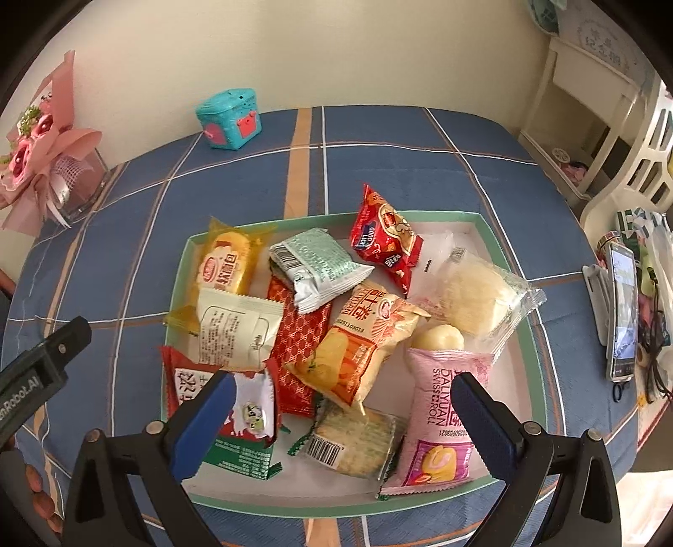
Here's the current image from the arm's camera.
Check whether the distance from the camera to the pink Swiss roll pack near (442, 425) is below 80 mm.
no
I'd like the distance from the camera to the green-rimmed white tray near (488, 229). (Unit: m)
0.214 m
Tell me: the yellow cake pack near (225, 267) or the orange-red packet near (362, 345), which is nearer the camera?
the orange-red packet
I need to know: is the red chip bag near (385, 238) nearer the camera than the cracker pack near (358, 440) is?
no
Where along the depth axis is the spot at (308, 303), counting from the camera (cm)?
18.0 cm
